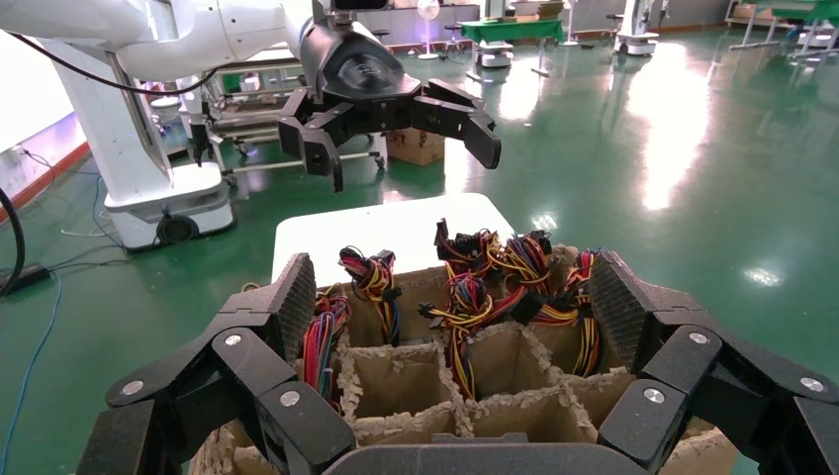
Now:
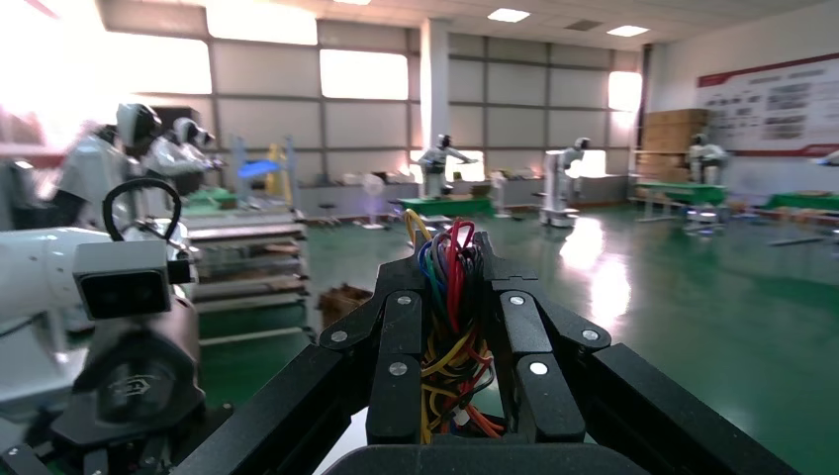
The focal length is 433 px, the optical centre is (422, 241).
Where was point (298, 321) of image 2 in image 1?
[365, 147]
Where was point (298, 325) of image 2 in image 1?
[366, 151]
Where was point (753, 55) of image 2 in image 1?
out of view
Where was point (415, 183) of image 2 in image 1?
[473, 4]
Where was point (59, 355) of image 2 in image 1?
[168, 170]
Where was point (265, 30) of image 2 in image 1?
out of view
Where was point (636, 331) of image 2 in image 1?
[707, 165]
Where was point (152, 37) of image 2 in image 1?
out of view
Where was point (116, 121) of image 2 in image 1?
out of view
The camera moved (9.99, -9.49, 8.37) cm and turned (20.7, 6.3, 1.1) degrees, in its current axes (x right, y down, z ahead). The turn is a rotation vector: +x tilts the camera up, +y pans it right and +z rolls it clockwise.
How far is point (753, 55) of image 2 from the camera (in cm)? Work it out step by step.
Same point in image 1: out of view, so can't triangulate
Depth by eye ~ 684.6 cm
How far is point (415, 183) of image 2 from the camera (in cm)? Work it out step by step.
Same point in image 1: (473, 4)
Lens distortion: small
Corrected for the turn = (473, 4) rotated by (-20.7, -6.3, -1.1) degrees = (419, 181)
Shift in x = 419 - 415 = 4 px, too small to triangulate
Depth by eye ~ 775.3 cm
